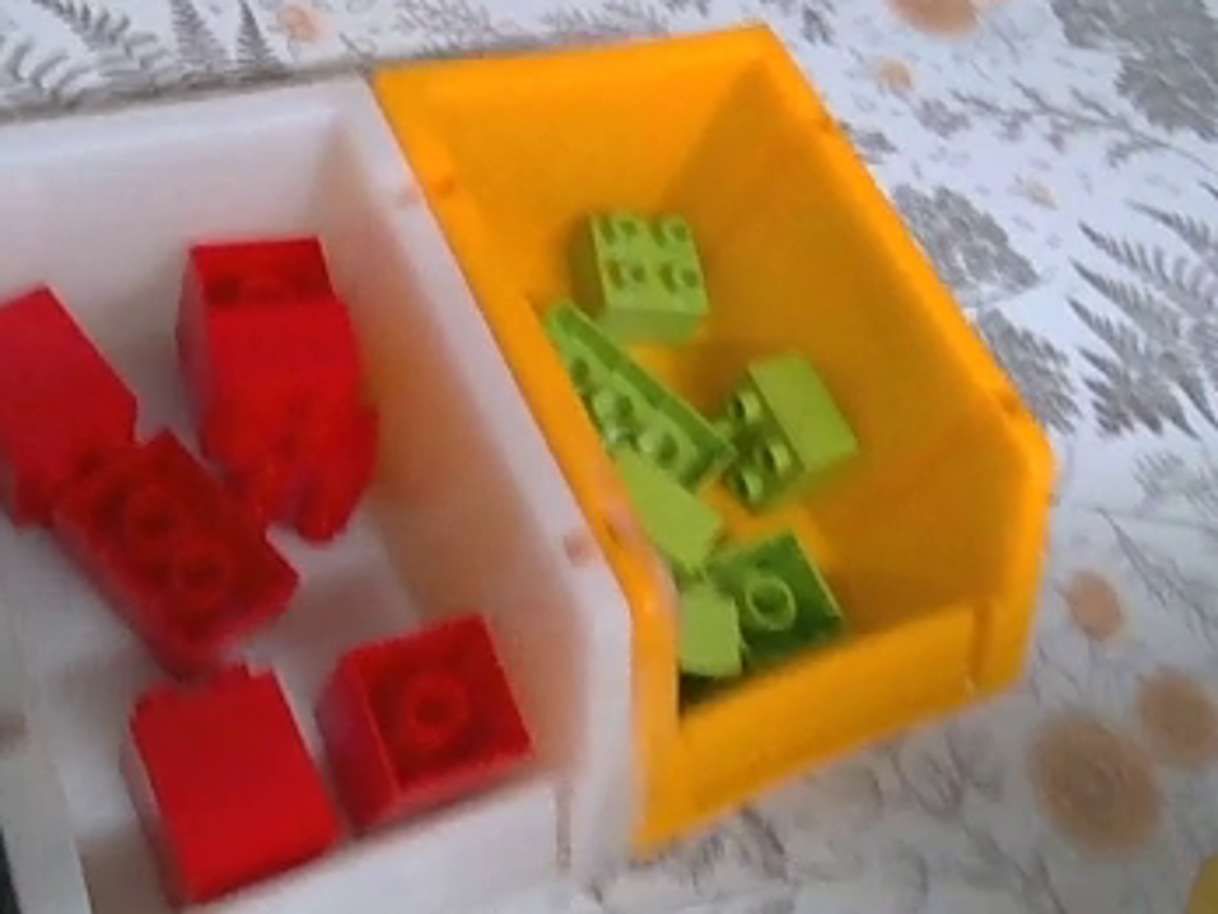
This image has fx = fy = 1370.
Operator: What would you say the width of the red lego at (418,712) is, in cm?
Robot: The red lego at (418,712) is roughly 4.1 cm across.
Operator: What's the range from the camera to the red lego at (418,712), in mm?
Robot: The distance from the camera to the red lego at (418,712) is 282 mm.
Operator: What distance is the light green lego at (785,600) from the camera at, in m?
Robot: The distance between the lens and the light green lego at (785,600) is 0.342 m.
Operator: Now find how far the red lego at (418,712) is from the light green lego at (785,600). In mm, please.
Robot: A straight line from the light green lego at (785,600) to the red lego at (418,712) would be 109 mm long.
